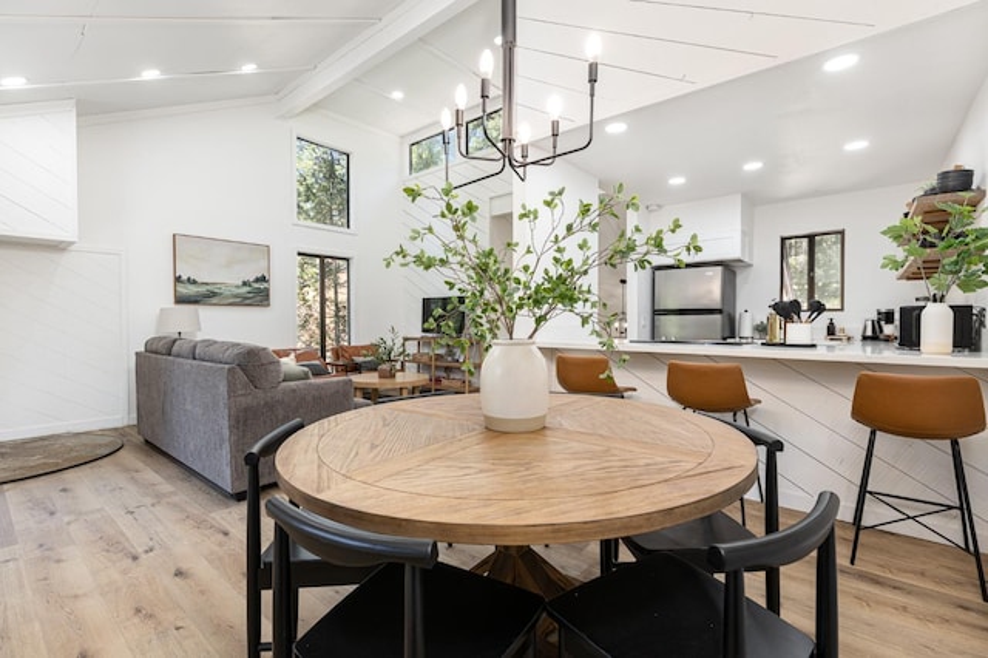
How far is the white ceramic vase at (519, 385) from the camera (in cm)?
136.7
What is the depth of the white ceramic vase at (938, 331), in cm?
222.5
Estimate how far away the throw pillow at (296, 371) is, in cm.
341.4
